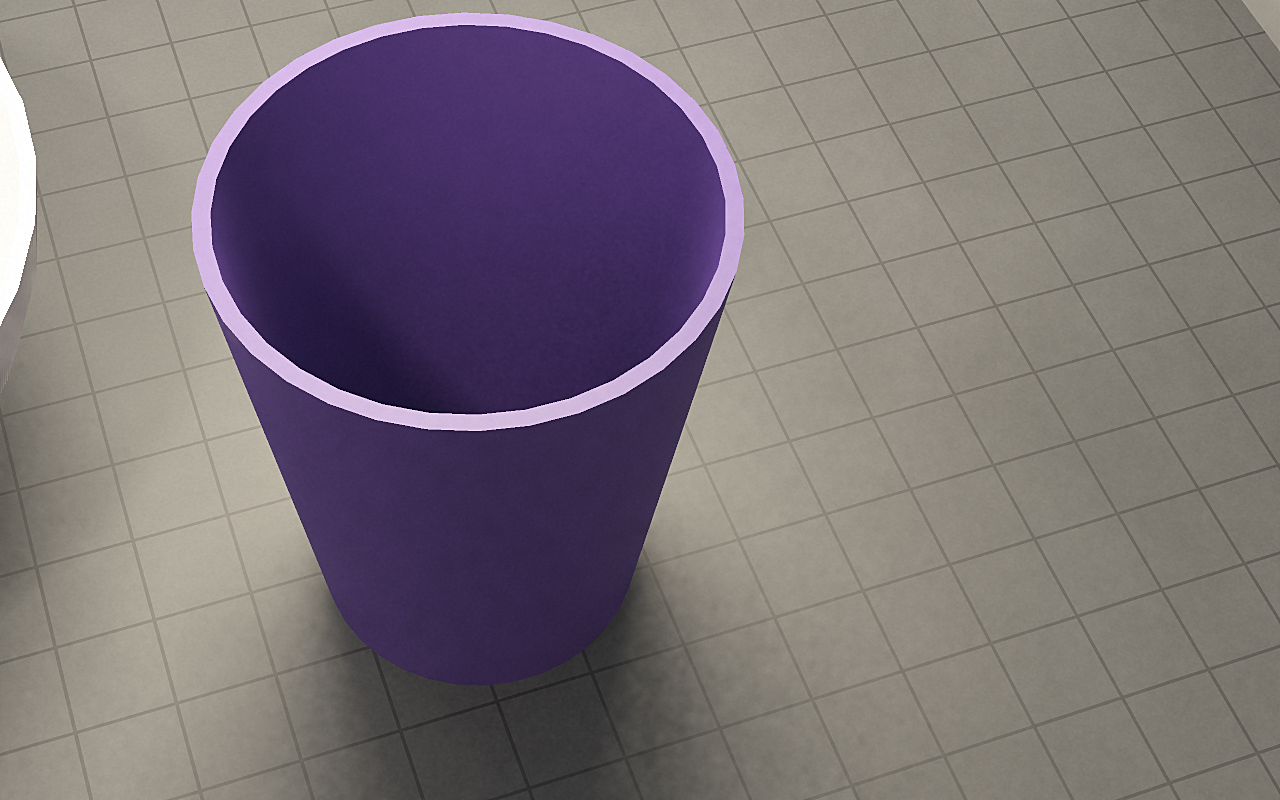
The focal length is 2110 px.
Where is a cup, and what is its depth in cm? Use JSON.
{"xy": [473, 293], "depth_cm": 41.0}
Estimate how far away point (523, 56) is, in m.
0.368
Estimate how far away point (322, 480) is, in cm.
34.5
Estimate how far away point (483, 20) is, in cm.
36.5
